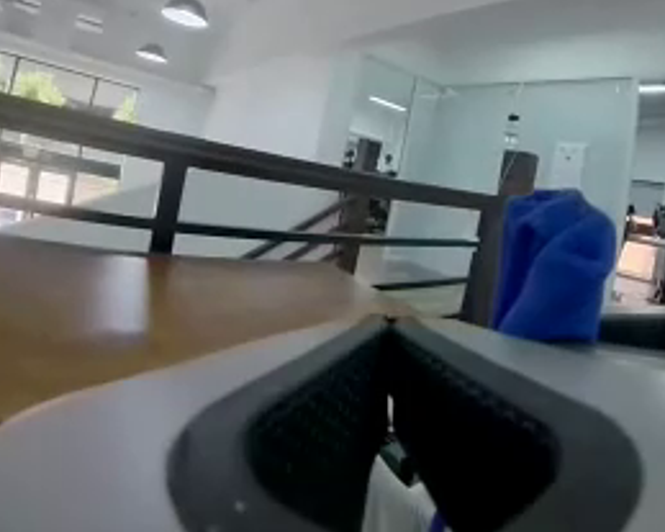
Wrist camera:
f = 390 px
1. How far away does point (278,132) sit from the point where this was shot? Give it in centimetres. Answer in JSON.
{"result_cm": 419}
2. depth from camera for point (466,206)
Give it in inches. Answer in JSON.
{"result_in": 64}
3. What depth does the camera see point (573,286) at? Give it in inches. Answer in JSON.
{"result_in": 5}
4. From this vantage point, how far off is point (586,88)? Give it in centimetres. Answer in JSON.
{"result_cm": 300}
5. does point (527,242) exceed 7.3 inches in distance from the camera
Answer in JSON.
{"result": false}
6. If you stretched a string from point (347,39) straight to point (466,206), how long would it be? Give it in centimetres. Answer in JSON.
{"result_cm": 219}
